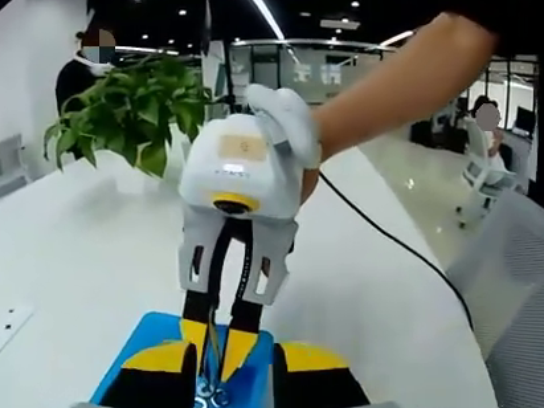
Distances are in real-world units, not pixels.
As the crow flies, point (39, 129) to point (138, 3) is 2.61 m.
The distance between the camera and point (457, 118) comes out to 4.24 m.
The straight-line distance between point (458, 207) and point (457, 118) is 2.87 m.
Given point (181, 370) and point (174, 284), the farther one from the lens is point (174, 284).
